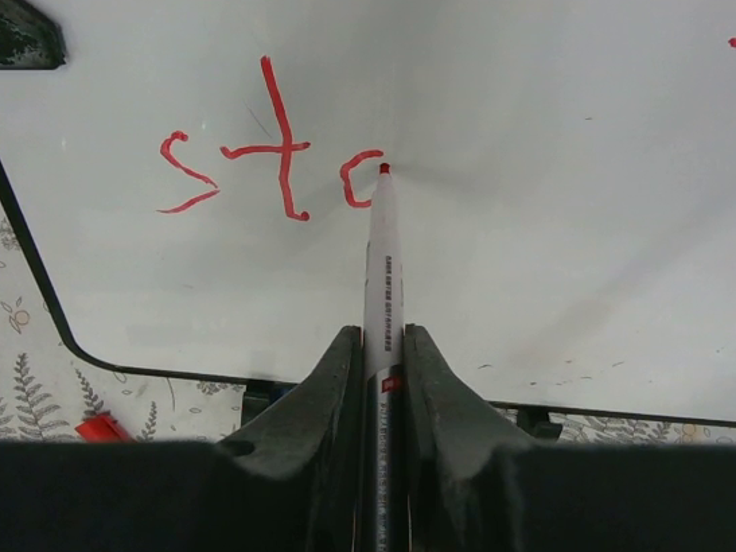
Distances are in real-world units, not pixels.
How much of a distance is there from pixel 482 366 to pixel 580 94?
15.4 centimetres

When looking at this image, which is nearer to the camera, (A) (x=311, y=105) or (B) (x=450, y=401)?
(B) (x=450, y=401)

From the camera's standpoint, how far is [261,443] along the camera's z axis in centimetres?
7.5

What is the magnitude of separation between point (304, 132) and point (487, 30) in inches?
2.44

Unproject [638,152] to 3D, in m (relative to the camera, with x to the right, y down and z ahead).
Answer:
(0.086, -0.039, 0.180)

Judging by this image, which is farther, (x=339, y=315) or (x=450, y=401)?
(x=339, y=315)

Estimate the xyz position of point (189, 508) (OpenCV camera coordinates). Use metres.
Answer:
(-0.010, 0.013, 0.033)

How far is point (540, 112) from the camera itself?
0.170 meters

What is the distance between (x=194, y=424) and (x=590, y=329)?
8.26 inches

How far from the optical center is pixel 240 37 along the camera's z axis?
0.155 meters

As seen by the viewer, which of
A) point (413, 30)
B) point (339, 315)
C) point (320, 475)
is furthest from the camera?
point (339, 315)

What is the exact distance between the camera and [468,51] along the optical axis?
0.512 ft

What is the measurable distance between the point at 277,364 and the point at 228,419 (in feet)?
0.189

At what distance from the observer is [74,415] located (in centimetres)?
31.2

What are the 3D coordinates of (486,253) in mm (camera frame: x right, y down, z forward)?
(45, -8, 220)

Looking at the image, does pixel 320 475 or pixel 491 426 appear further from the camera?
pixel 491 426

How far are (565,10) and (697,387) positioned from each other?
0.227m

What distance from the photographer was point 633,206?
198mm

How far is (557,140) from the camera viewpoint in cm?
17.8

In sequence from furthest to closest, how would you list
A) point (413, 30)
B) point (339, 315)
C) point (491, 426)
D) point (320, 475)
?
point (339, 315)
point (413, 30)
point (491, 426)
point (320, 475)

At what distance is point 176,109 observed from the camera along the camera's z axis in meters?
0.175

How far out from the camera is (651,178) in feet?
0.617

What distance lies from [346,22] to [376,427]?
0.104 meters
